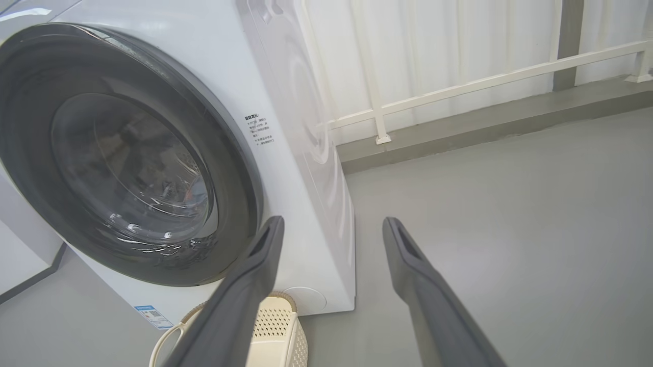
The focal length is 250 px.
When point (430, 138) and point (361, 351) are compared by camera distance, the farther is point (430, 138).
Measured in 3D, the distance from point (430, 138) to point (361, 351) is 988 mm.
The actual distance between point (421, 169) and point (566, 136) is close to 581 mm.
